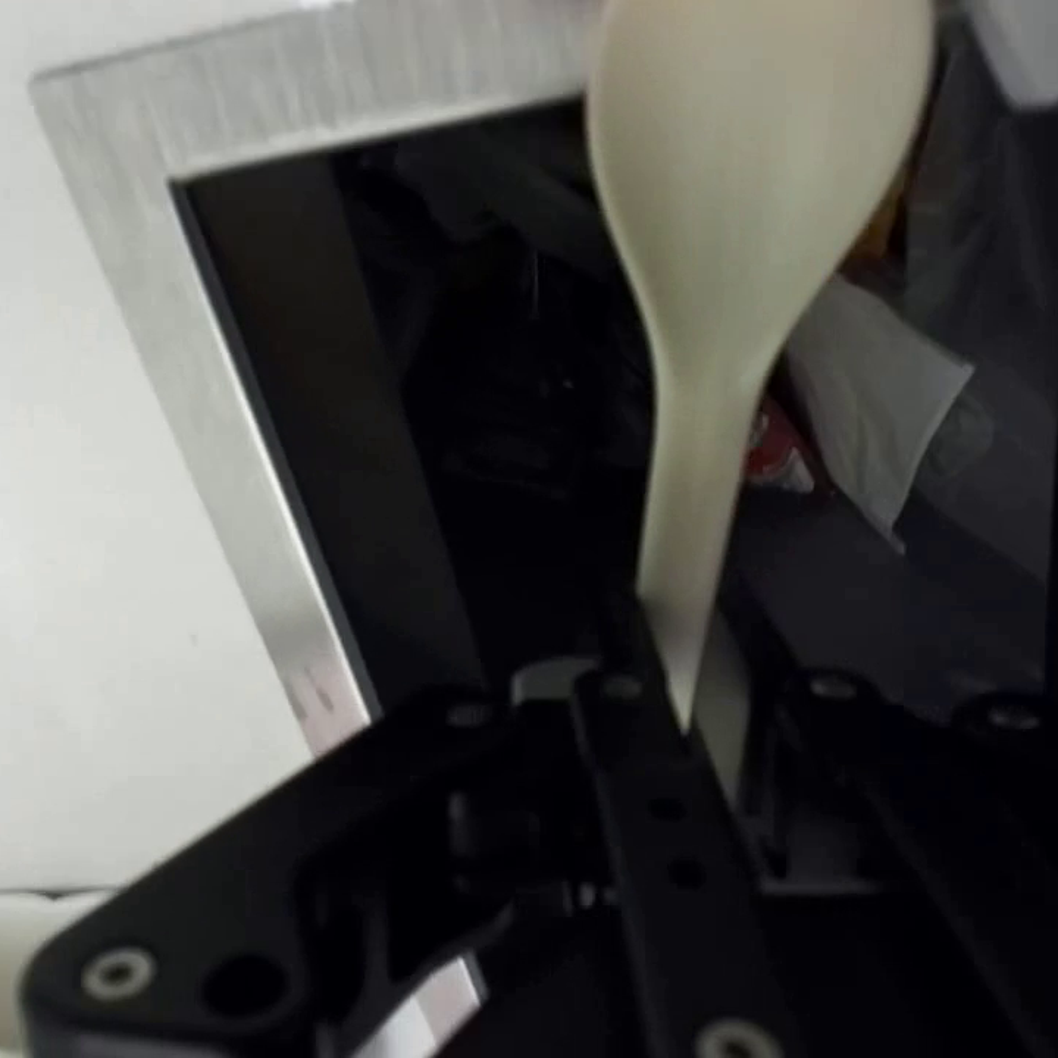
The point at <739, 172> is one inch above the countertop.
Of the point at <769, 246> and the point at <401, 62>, the point at <769, 246> is higher.
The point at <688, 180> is one inch above the countertop.
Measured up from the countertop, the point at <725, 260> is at one inch.
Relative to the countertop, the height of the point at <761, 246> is one inch.
